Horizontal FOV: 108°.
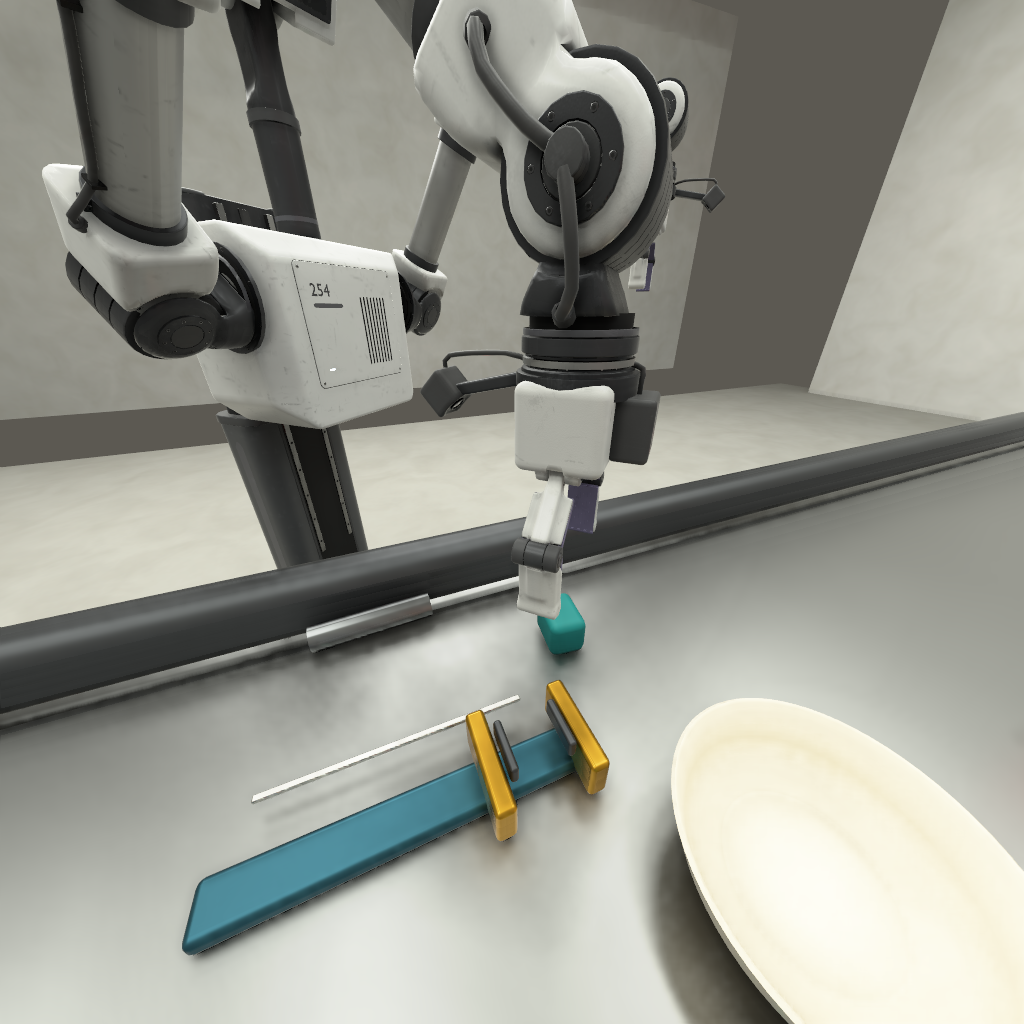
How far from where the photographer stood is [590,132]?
13.6 centimetres

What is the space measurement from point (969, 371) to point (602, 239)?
6437mm

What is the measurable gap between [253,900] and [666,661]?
0.28 m

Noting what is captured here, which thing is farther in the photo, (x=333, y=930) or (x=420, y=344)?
(x=420, y=344)

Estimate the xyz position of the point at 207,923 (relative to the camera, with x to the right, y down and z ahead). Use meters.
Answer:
(-0.135, 0.182, 0.163)

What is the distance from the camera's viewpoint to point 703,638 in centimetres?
31.6

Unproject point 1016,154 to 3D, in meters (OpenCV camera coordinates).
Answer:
(4.794, -3.397, 3.496)

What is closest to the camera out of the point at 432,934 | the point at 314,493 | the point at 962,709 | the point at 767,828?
the point at 432,934

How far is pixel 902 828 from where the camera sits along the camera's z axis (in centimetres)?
18.4

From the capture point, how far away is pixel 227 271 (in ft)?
1.54

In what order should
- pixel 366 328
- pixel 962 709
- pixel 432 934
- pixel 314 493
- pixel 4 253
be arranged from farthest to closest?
pixel 4 253, pixel 314 493, pixel 366 328, pixel 962 709, pixel 432 934

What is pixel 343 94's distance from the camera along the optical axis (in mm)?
4402

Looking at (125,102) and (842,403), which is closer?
(125,102)

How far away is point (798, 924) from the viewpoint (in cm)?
16.4

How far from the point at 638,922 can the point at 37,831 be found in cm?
32.1

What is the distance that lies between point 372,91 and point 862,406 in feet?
23.70

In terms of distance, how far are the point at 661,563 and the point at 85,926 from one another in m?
0.46

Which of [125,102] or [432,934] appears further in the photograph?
[125,102]

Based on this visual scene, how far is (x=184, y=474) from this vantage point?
114.15 inches

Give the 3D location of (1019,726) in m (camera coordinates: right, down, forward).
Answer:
(0.340, 0.144, 0.247)

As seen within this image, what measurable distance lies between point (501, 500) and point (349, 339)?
73.00 inches

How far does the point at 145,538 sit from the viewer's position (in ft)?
6.79

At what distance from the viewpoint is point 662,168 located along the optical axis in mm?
140
